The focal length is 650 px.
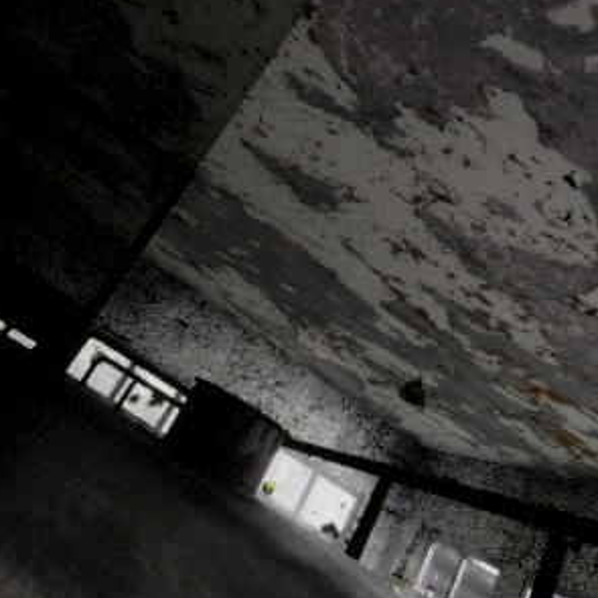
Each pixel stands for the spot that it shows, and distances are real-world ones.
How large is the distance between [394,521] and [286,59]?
14.4 m

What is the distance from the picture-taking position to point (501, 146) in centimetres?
512

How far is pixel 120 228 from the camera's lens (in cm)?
1436

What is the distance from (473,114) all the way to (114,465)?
352 cm

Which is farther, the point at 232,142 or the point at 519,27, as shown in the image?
the point at 232,142

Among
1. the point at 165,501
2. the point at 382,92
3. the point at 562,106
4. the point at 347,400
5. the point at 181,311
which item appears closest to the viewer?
the point at 165,501

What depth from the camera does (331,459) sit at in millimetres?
7394

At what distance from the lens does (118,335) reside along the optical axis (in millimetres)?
15719

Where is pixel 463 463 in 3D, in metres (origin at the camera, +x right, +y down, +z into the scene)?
(3.89, 3.67, 16.33)

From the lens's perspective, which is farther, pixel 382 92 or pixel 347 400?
pixel 347 400

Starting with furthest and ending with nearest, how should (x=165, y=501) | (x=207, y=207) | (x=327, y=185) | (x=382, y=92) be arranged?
(x=207, y=207) → (x=327, y=185) → (x=382, y=92) → (x=165, y=501)

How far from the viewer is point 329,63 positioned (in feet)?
17.3

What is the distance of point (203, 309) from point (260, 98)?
10492 mm

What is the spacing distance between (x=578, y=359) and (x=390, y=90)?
4.61 meters

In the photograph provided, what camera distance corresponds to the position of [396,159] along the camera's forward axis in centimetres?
609

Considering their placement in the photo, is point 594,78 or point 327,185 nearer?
point 594,78

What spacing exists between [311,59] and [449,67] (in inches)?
51.9

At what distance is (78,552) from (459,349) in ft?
25.2

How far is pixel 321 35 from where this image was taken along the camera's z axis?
196 inches

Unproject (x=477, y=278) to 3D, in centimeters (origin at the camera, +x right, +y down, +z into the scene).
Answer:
(206, -29, 753)

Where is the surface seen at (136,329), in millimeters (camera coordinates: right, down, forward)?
(-3827, 573, 15870)

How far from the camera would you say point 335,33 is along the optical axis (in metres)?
4.86

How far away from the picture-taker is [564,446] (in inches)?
455
